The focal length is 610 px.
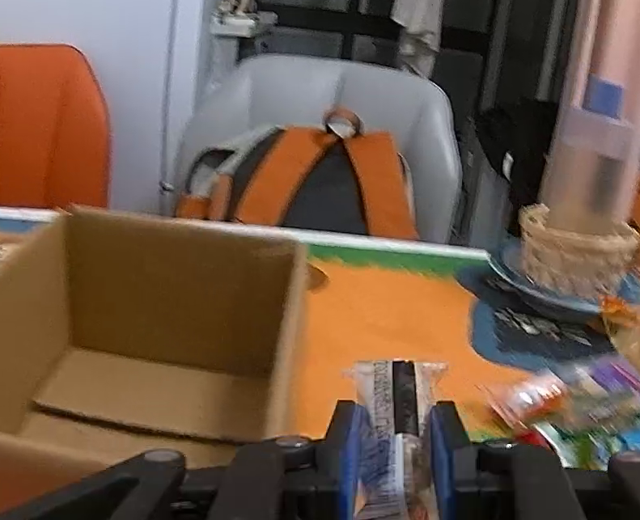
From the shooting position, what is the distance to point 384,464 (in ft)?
0.444

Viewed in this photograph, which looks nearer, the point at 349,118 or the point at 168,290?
the point at 168,290

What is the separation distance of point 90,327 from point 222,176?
0.542 m

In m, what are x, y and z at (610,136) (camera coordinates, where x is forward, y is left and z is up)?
(0.472, -0.249, 0.109)

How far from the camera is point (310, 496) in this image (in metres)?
0.097

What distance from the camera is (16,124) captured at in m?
1.036

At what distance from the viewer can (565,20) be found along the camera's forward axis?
7.674 ft

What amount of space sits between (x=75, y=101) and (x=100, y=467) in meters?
1.031

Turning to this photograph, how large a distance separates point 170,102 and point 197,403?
94.2cm

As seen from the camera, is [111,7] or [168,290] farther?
[111,7]

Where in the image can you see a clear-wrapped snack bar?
[395, 445]

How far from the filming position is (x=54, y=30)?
1.083 meters

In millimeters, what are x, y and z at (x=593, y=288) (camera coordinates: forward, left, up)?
(503, -245, -25)

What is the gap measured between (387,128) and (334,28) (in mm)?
2496

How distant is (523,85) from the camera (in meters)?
2.830

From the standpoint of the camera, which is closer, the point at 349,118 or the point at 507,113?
the point at 349,118

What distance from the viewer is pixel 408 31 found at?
2536 mm

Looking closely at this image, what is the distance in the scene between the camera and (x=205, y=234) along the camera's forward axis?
35.2 centimetres
